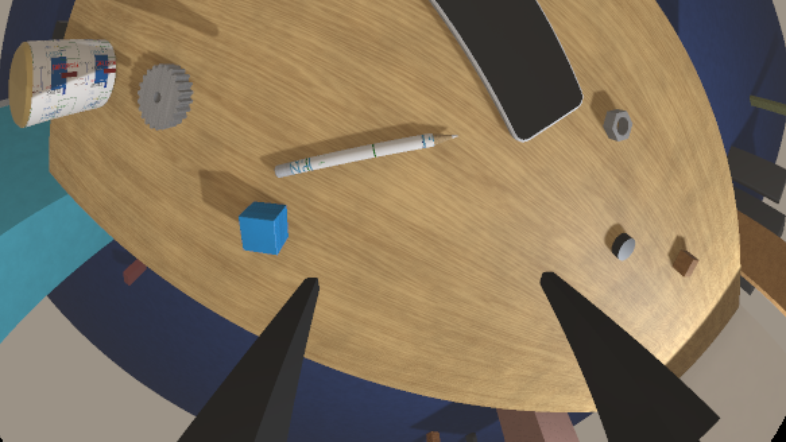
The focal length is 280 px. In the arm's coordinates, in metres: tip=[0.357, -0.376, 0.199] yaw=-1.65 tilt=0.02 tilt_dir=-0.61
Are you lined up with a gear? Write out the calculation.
Gear: at (171, 96)
Spot straight below the gripper: (412, 187)
Offset right in the image ≈ -0.190 m
Offset up in the image ≈ 0.085 m
Image right, in the arm's axes = (cos(yaw), sin(yaw)) = (cos(-1.65), sin(-1.65)) = (-0.079, -0.997)
Image up, in the arm's axes = (-sin(yaw), cos(yaw)) = (0.997, -0.079)
Move = offset right × image right + offset up × image up = -0.190 × (-0.079, -0.997) + 0.085 × (0.997, -0.079) = (0.100, 0.183) m
Target = tip + move = (0.357, -0.376) + (0.100, 0.183) = (0.457, -0.193) m
Distance to move = √(0.100² + 0.183²) = 0.209 m
Lined up (within 0.02 m)? 0.209 ≥ 0.02, so no
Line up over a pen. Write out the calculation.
Pen: at (360, 154)
Spot straight below the gripper: (412, 187)
Offset right in the image ≈ -0.038 m
Offset up in the image ≈ 0.028 m
Image right, in the arm's axes = (cos(yaw), sin(yaw)) = (cos(-1.65), sin(-1.65)) = (-0.079, -0.997)
Image up, in the arm's axes = (-sin(yaw), cos(yaw)) = (0.997, -0.079)
Move = offset right × image right + offset up × image up = -0.038 × (-0.079, -0.997) + 0.028 × (0.997, -0.079) = (0.031, 0.036) m
Target = tip + move = (0.357, -0.376) + (0.031, 0.036) = (0.388, -0.340) m
Distance to move = √(0.031² + 0.036²) = 0.048 m
Lined up before moving (within 0.02 m)? 0.048 ≥ 0.02, so no
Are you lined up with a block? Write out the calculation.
Block: at (263, 227)
Spot straight below the gripper: (412, 187)
Offset right in the image ≈ -0.112 m
Offset up in the image ≈ -0.020 m
Image right, in the arm's axes = (cos(yaw), sin(yaw)) = (cos(-1.65), sin(-1.65)) = (-0.079, -0.997)
Image up, in the arm's axes = (-sin(yaw), cos(yaw)) = (0.997, -0.079)
Move = offset right × image right + offset up × image up = -0.112 × (-0.079, -0.997) + (-0.020) × (0.997, -0.079) = (-0.011, 0.113) m
Target = tip + move = (0.357, -0.376) + (-0.011, 0.113) = (0.346, -0.263) m
Distance to move = √((-0.011)² + 0.113²) = 0.114 m
Lined up (within 0.02 m)? 0.114 ≥ 0.02, so no
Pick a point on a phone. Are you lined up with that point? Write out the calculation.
Phone: at (503, 38)
Spot straight below the gripper: (412, 187)
Offset right in the image ≈ 0.063 m
Offset up in the image ≈ 0.117 m
Image right, in the arm's axes = (cos(yaw), sin(yaw)) = (cos(-1.65), sin(-1.65)) = (-0.079, -0.997)
Image up, in the arm's axes = (-sin(yaw), cos(yaw)) = (0.997, -0.079)
Move = offset right × image right + offset up × image up = 0.063 × (-0.079, -0.997) + 0.117 × (0.997, -0.079) = (0.112, -0.072) m
Target = tip + move = (0.357, -0.376) + (0.112, -0.072) = (0.469, -0.448) m
Distance to move = √(0.112² + (-0.072)²) = 0.133 m
Lined up (within 0.02 m)? 0.133 ≥ 0.02, so no
